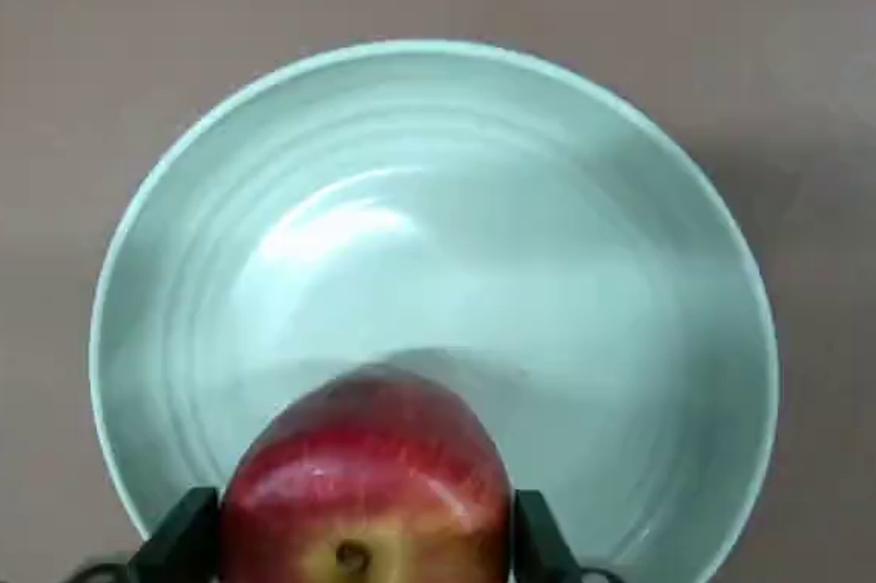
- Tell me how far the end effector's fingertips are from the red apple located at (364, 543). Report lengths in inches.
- 1.3 inches
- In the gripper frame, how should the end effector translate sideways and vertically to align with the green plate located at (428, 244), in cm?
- 1.7 centimetres right, 6.8 centimetres up
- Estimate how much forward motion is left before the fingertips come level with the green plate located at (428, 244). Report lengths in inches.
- 1.5 inches
